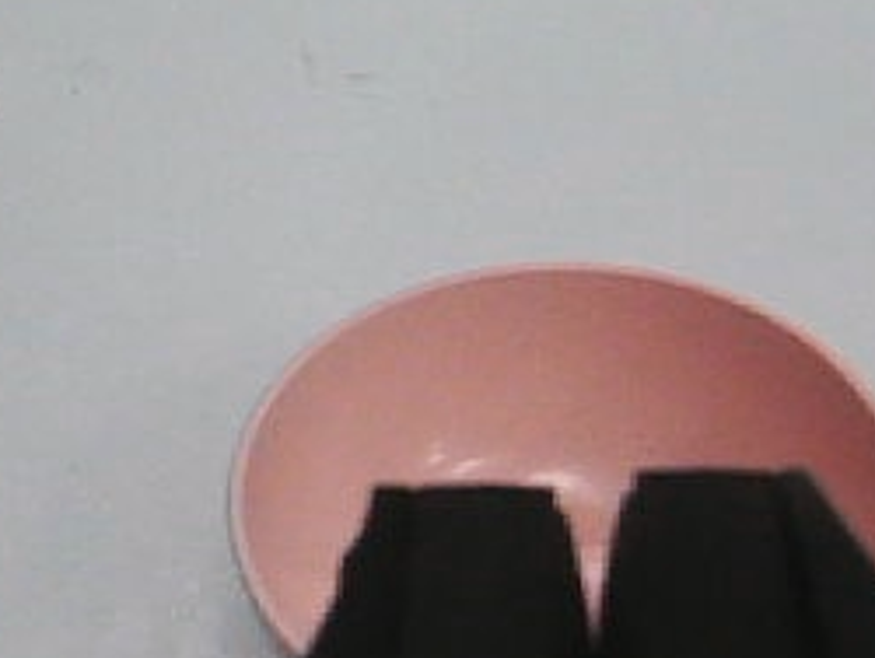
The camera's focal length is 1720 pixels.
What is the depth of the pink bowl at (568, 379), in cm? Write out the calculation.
Real size ~ 13.6 cm
Opposite edges: (237, 478), (873, 403)
Apparent size = sqrt((873 - 237)**2 + (478 - 403)**2) = 640 px
Distance = focal length * real size / apparent size = 1720 * 13.6 / 640 = 36.5 cm
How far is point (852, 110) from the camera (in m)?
0.574
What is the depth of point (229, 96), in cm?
56.7
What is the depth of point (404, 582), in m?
0.102
